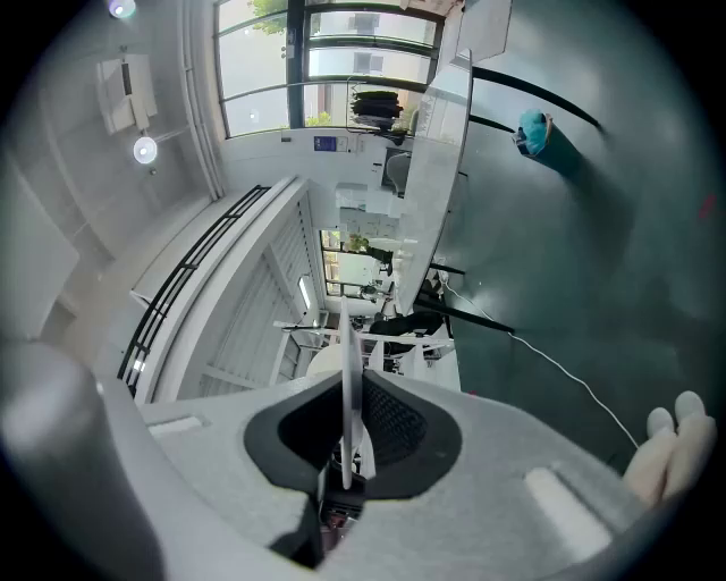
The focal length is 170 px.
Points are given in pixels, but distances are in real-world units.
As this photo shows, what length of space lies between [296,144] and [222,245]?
2.66 m

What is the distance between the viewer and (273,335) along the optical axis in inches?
135.88

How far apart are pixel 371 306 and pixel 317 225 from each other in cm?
363.7

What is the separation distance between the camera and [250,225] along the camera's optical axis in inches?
88.09

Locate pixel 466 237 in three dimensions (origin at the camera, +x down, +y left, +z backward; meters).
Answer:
(-0.494, -1.025, -1.436)

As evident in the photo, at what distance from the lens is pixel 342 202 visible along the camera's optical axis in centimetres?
348.9

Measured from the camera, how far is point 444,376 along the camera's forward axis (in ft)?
5.80

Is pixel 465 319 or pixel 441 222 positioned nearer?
pixel 441 222

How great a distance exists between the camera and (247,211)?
2.30 m

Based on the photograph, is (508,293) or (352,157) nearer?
(508,293)

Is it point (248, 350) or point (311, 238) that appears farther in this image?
point (311, 238)

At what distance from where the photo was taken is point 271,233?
7.881ft

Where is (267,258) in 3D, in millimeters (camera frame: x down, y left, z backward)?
(-551, 1609, -2768)

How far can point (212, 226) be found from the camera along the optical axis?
247.6 cm

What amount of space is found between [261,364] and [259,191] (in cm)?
389.8

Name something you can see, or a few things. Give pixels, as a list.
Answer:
- plate (345,342)

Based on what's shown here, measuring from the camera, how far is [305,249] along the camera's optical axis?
16.174 feet

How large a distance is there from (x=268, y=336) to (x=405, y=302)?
325.8 cm
